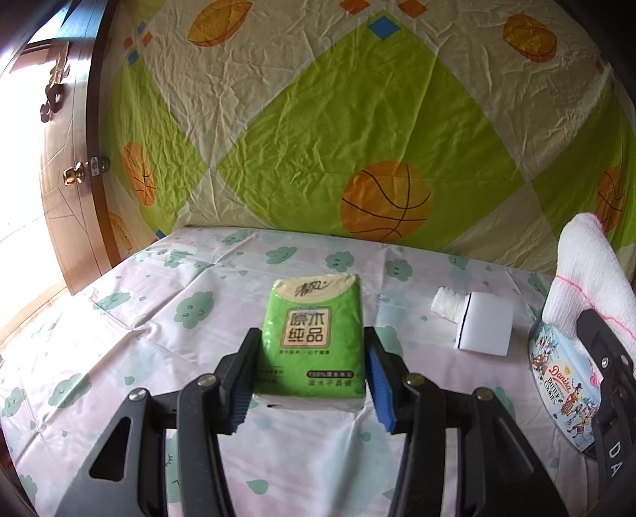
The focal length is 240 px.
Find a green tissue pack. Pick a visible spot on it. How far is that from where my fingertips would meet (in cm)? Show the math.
Where the fingertips would meet: pixel (310, 335), depth ≈ 13.1 cm
Green tissue pack: pixel (310, 365), depth ≈ 9.6 cm
Forward = object depth - fingertip depth = 9.6 - 13.1 = -3.5 cm
Right of the fingertips ≈ 0.0 cm
Down from the fingertips ≈ 0.4 cm
Distance = √(forward² + right² + down²) = √((-3.5)² + 0.0² + 0.4²) = 3.5 cm
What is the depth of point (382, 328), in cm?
24.1
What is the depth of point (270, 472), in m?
0.117
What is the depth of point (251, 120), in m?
0.339
